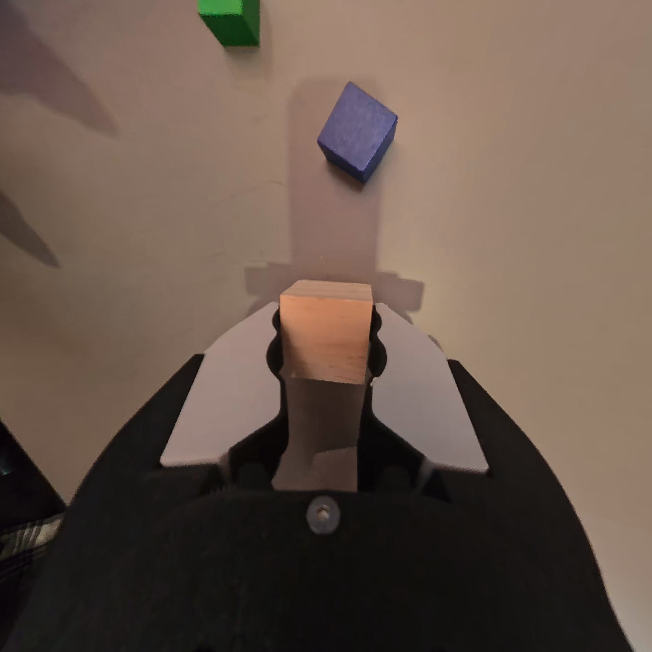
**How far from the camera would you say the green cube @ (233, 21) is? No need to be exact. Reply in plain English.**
Around 12 cm.

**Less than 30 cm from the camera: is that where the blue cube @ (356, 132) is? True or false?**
true

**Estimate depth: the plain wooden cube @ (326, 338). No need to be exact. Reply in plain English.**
Somewhere near 12 cm.

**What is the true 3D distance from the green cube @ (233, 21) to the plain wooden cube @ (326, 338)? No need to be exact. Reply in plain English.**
About 14 cm, straight-line.

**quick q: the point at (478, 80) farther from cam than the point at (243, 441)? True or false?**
true

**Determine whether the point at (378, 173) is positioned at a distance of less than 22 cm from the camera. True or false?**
true

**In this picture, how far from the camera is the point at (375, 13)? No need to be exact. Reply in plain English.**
Roughly 12 cm.

